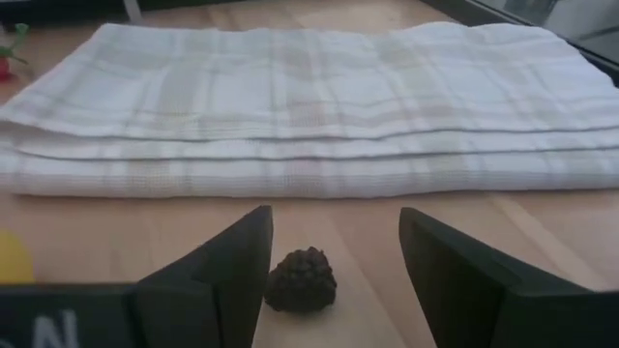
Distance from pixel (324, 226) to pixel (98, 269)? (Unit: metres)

about 0.096 m

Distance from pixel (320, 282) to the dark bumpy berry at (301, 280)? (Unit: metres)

about 0.007 m

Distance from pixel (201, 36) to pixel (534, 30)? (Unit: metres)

about 0.262 m

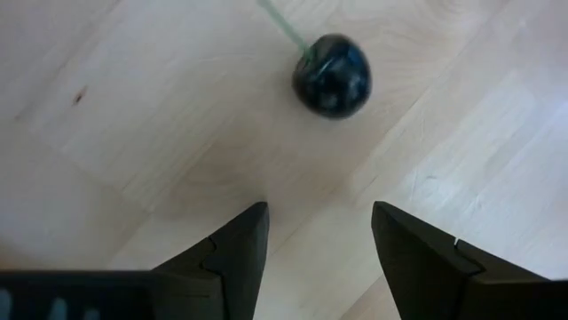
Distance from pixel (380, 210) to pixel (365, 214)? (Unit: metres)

about 0.052 m

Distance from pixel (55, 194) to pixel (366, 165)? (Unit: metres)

about 0.130 m

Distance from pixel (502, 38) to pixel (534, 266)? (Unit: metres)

about 0.150 m

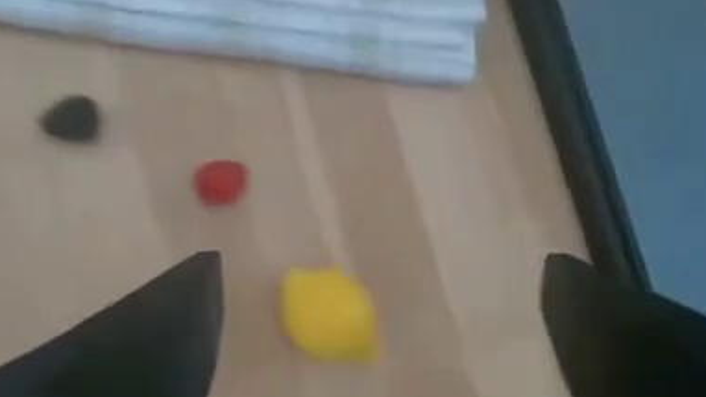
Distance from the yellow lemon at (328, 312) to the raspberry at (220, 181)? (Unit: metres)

about 0.084 m

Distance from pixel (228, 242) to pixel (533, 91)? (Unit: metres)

about 0.208 m

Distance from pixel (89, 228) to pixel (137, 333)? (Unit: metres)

about 0.241 m

